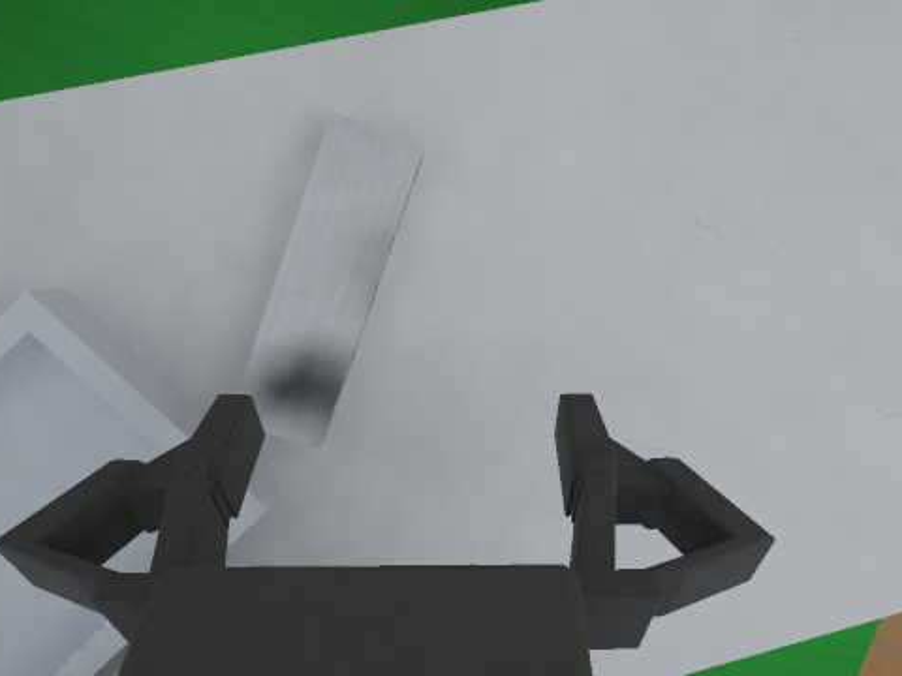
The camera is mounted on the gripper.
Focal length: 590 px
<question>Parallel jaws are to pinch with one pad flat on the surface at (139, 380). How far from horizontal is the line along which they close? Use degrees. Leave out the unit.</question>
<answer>1</answer>
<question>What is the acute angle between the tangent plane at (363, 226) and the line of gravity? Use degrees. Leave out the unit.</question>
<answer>90</answer>
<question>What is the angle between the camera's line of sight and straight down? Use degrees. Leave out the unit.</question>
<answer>7</answer>
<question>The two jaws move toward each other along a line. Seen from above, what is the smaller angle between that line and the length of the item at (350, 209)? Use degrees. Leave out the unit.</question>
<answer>70</answer>
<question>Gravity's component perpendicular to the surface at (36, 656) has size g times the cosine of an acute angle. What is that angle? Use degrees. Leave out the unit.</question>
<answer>0</answer>
